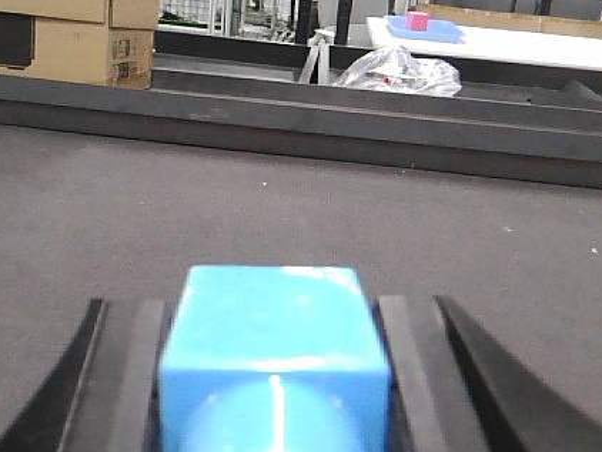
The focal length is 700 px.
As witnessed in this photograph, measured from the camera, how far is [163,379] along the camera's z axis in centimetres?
8.9

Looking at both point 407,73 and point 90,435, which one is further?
point 407,73

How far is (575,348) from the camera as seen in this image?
2.089ft

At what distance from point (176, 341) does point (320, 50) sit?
67.15 inches

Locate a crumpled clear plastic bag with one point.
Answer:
(397,72)

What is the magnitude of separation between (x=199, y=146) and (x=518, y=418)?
0.93 m

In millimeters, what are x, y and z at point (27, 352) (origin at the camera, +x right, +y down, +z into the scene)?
(-211, 98, 551)

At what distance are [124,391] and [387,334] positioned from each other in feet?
0.12

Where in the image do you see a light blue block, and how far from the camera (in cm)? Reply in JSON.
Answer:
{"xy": [271, 368], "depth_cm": 9.0}

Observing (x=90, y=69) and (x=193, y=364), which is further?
(x=90, y=69)

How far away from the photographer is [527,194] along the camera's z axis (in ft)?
3.11

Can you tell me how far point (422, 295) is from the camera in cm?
69.0

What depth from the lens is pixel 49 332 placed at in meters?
0.58

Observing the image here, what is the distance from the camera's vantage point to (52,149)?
0.93 meters

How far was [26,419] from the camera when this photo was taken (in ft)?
0.27

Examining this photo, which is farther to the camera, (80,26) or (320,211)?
(80,26)

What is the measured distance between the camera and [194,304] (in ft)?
0.34

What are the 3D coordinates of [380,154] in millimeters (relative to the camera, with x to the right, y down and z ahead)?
(110, -100, 981)

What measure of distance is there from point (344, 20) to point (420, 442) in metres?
1.86
